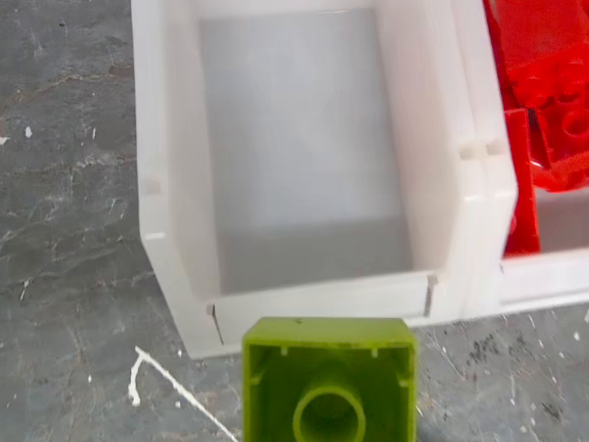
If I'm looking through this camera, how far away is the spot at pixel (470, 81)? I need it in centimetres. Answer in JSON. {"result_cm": 15.9}
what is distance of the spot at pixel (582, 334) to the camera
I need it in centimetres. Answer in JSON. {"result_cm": 21.3}
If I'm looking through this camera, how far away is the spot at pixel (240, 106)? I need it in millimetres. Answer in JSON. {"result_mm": 243}
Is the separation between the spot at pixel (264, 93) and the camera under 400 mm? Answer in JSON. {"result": true}
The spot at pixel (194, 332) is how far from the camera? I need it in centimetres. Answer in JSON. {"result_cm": 17.9}
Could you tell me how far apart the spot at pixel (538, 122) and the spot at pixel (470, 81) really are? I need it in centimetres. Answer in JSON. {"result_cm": 7.5}
